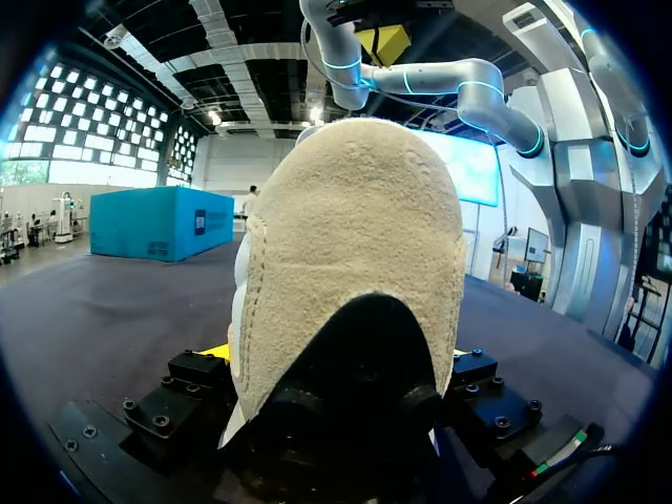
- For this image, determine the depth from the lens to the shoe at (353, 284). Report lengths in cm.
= 5
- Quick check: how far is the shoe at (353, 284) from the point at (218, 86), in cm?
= 601
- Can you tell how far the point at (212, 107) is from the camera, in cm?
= 439
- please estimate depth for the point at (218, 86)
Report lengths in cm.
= 356
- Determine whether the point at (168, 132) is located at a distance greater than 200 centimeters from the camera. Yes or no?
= Yes
